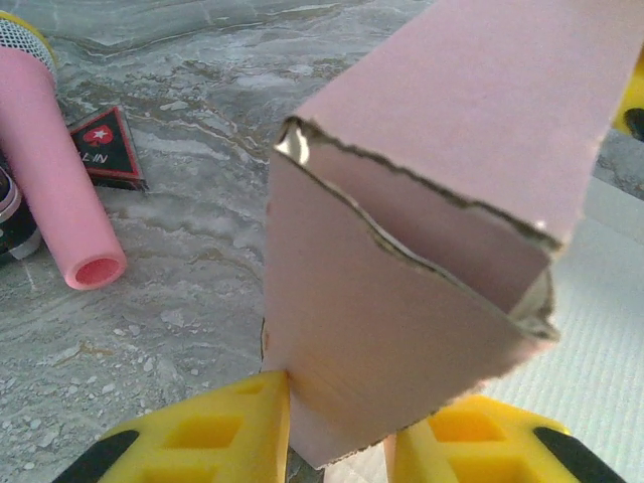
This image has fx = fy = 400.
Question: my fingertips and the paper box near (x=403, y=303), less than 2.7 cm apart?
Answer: no

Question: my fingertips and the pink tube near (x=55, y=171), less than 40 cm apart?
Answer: yes

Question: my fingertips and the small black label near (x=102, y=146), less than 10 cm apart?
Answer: no

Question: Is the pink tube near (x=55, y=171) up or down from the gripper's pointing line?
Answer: up

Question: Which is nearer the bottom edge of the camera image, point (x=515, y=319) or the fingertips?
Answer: the fingertips

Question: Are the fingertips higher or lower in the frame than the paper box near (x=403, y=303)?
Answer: lower

